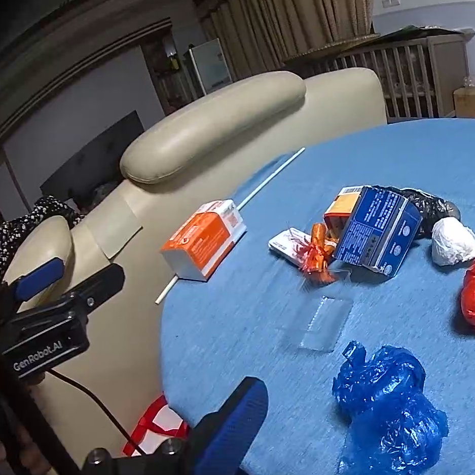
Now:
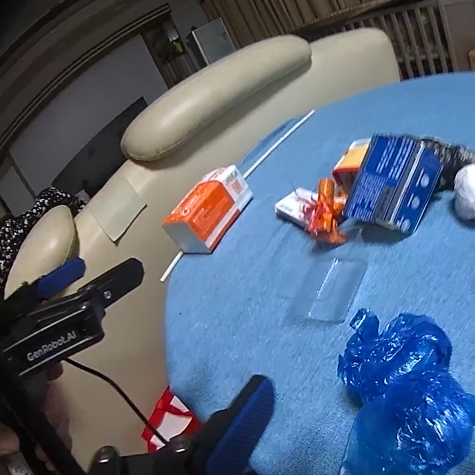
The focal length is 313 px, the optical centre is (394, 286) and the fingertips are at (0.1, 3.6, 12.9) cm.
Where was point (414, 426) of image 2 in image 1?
[395, 434]
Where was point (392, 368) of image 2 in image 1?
[377, 388]
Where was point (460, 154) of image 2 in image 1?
[438, 206]
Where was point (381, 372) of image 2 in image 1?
[369, 392]
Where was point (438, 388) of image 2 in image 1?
[414, 405]
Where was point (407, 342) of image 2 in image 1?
[390, 368]
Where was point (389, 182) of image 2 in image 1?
[375, 231]
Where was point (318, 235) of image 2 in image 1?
[311, 275]
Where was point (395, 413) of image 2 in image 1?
[379, 424]
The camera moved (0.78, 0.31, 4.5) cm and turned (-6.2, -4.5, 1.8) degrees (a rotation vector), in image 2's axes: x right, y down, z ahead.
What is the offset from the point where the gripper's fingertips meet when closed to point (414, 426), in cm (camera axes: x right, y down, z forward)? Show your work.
Same point in image 1: (395, 434)
Lens distortion: too large to triangulate
Estimated depth ~ 14.2 cm
Right of the camera ~ 1.0 cm
Down from the camera ~ 6.8 cm
Offset = (right, down, depth) - fingertips = (1.0, 6.8, 14.2) - (0.1, 3.6, 12.9) = (0.9, 3.2, 1.3) cm
Is that point where the fingertips would close? no
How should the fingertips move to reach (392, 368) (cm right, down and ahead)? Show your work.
Same point in image 1: (377, 388)
Lens distortion: too large to triangulate
Estimated depth ~ 16.5 cm
Right of the camera = (x - centre x) * depth / focal length = (392 - 394) * 16.5 / 313 = -0.1 cm
Down from the camera = (y - centre y) * depth / focal length = (368 - 286) * 16.5 / 313 = 4.3 cm
Offset = (right, down, depth) - fingertips = (-0.1, 4.3, 16.5) - (0.1, 3.6, 12.9) = (-0.2, 0.7, 3.6) cm
Is that point where the fingertips would close? no
